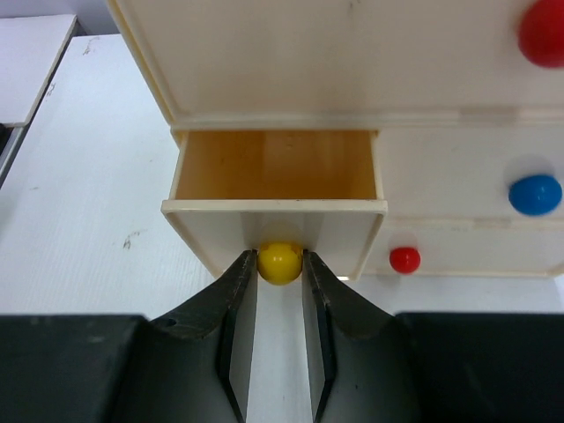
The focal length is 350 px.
estimated 3D distance, the spot at pixel (563,211) to the spot at pixel (266,340) ... 19 centimeters.
range the spot at pixel (270,82) to the spot at pixel (405,285) ... 19 centimeters.
the spot at pixel (563,211) camera range ... 17 centimeters.
farther from camera (the spot at pixel (270,82) vs the spot at pixel (322,322)) ... The spot at pixel (270,82).
true distance the spot at pixel (276,271) to the spot at pixel (284,367) ... 13 centimeters.
depth to the spot at pixel (405,285) ... 25 centimeters.
